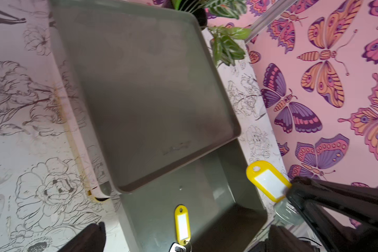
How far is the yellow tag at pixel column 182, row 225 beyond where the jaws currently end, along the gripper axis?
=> ~10.1 cm
